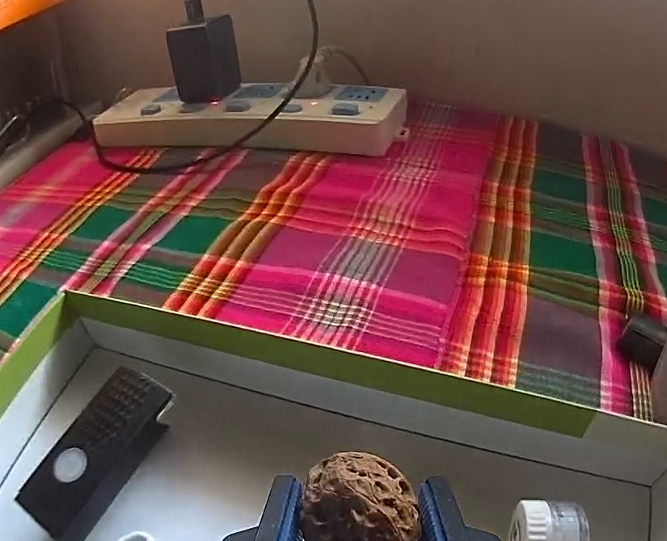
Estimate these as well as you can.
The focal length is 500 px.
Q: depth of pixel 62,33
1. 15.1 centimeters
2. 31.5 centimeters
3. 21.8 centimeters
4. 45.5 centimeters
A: 4
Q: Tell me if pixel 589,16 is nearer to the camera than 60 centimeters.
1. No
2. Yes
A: 2
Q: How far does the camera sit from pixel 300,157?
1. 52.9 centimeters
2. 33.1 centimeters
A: 2
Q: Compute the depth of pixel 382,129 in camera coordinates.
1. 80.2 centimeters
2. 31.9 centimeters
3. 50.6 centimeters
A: 2
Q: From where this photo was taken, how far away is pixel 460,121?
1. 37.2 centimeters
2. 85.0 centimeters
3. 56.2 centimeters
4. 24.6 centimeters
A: 1
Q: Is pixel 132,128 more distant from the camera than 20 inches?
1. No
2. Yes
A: 1
